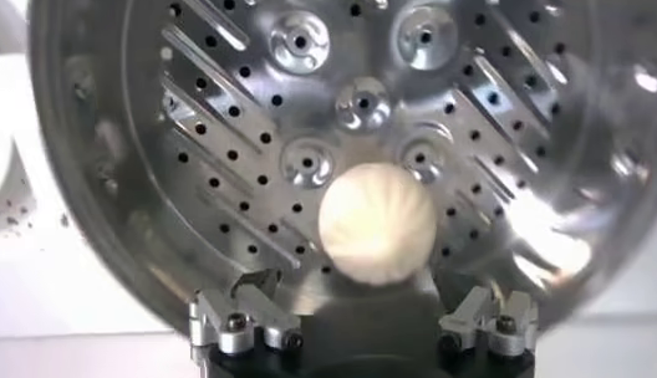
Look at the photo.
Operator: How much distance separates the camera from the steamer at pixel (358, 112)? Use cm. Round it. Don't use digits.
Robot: Twenty-five centimetres.
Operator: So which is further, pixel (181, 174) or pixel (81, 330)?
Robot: Pixel (81, 330).
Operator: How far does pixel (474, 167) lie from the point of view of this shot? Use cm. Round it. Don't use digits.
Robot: Twenty-seven centimetres.
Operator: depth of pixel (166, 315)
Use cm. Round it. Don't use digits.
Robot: Twenty-two centimetres.
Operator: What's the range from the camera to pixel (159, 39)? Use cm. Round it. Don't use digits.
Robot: Twenty-three centimetres.
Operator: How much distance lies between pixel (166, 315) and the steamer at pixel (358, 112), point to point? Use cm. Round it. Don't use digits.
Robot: Sixteen centimetres.
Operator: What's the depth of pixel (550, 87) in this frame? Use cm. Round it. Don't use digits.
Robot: Twenty-four centimetres.
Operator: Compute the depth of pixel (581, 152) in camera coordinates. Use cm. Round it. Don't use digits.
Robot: Twenty-five centimetres.
